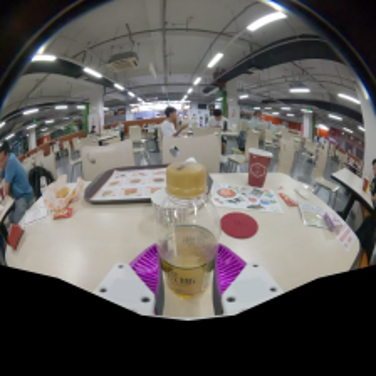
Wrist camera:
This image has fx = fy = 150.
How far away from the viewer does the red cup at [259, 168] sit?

0.448 m.

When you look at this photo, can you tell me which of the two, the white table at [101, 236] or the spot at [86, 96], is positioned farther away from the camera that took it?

The spot at [86, 96].

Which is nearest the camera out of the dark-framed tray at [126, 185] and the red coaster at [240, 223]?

The red coaster.

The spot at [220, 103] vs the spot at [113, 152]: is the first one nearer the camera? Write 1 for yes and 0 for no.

0

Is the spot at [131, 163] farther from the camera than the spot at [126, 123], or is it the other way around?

The spot at [126, 123].

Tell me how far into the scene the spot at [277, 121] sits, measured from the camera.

6.148 m.

